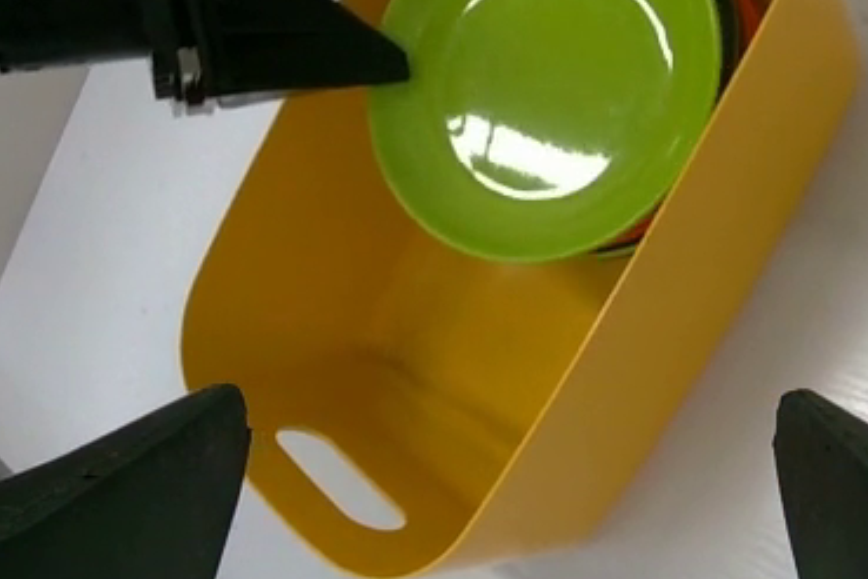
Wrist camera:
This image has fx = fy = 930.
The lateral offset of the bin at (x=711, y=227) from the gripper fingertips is 7 cm right.
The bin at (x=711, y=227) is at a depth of 34 cm.
